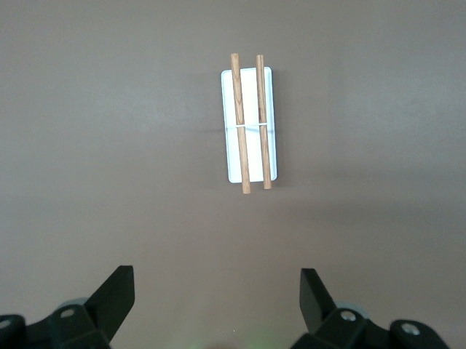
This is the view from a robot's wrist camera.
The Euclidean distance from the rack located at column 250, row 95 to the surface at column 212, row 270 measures 40.7 cm.
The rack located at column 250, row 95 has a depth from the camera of 58.0 cm.
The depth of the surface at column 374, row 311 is 66.0 cm.
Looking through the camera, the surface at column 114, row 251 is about 67.1 cm away.
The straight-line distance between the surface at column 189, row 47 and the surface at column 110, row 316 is 58.1 cm.
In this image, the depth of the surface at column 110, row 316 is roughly 12.4 cm.
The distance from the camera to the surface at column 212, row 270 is 66.5 cm.
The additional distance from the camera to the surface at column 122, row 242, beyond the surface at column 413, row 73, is 8.9 cm.
